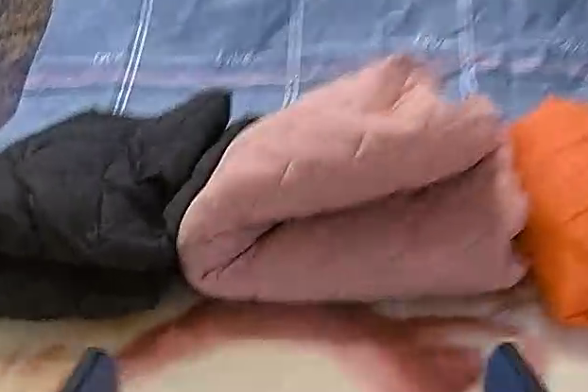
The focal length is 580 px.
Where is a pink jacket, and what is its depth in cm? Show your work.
Position in the image: (361, 202)
Edges: (202, 189), (513, 172)
Size in pixels = sqrt((513 - 202)^2 + (189 - 172)^2) = 311 px
Actual size: about 22.1 cm
Distance from the camera = focal length * actual size / size in pixels = 580 * 22.1 / 311 = 41.2 cm
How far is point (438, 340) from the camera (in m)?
0.381
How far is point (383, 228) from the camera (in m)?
0.410
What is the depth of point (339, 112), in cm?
44.4
